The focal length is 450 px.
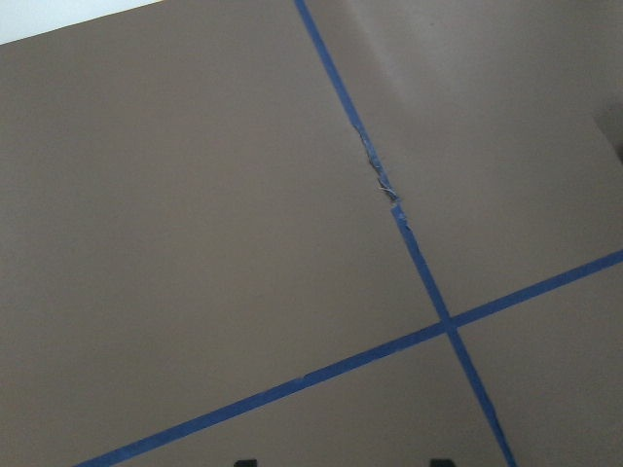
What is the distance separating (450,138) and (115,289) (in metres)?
0.334

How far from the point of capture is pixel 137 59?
445 millimetres

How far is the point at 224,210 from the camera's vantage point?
406 mm

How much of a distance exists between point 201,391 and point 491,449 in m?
0.236

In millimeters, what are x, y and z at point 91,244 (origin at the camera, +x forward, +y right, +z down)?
(393, -191, 7)

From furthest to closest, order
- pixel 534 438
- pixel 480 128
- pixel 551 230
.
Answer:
pixel 480 128, pixel 551 230, pixel 534 438

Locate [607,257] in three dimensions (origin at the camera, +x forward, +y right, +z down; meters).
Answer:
(0.406, 0.266, 0.019)

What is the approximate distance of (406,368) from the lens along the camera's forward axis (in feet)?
1.228

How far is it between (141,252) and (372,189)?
8.37 inches

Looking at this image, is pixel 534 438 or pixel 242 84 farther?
pixel 242 84

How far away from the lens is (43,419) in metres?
0.355

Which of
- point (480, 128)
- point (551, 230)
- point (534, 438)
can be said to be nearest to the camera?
point (534, 438)

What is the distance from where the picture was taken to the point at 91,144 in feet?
1.371

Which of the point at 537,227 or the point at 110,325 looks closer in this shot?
the point at 110,325

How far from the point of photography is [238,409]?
1.193 ft

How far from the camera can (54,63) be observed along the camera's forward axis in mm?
440

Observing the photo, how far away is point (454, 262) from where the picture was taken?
0.399 metres

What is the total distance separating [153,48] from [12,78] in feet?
0.448

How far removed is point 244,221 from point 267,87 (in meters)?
0.139

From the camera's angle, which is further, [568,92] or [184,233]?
[568,92]

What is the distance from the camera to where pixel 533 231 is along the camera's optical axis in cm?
41.0

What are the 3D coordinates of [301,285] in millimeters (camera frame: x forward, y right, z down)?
(390, -9, 43)

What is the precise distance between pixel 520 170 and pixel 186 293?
0.326m
